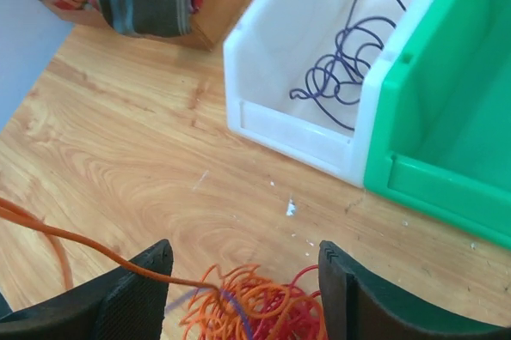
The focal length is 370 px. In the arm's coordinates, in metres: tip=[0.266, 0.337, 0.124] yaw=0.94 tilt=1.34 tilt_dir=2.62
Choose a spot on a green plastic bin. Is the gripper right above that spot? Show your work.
Green plastic bin: at (498, 154)
Going straight down, the gripper lands at: (325, 301)
Offset right in the picture ≈ 0.116 m
Offset up in the picture ≈ 0.079 m
Picture right, in the arm's axes = (cos(yaw), sin(yaw)) = (cos(0.94), sin(0.94)) = (0.590, 0.808)
Picture up, in the arm's axes = (-sin(yaw), cos(yaw)) = (-0.808, 0.590)
Move = offset right * picture right + offset up * picture up = 0.116 * (0.590, 0.808) + 0.079 * (-0.808, 0.590) = (0.005, 0.140) m
Goal = tip + move = (0.266, 0.337) + (0.005, 0.140) = (0.271, 0.477) m
Length of the move = sqrt(0.005^2 + 0.140^2) = 0.140 m
Lined up (within 0.02 m)? 0.140 >= 0.02, so no
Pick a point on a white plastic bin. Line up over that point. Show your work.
White plastic bin: at (280, 39)
Going straight down, the gripper lands at: (325, 301)
Offset right in the picture ≈ -0.005 m
Offset up in the picture ≈ 0.185 m
Picture right, in the arm's axes = (cos(yaw), sin(yaw)) = (cos(0.94), sin(0.94)) = (0.590, 0.808)
Picture up, in the arm's axes = (-sin(yaw), cos(yaw)) = (-0.808, 0.590)
Move = offset right * picture right + offset up * picture up = -0.005 * (0.590, 0.808) + 0.185 * (-0.808, 0.590) = (-0.152, 0.105) m
Goal = tip + move = (0.266, 0.337) + (-0.152, 0.105) = (0.114, 0.442) m
Length of the move = sqrt((-0.152)^2 + 0.105^2) = 0.185 m
Lined up already (within 0.02 m)? 0.185 >= 0.02, so no
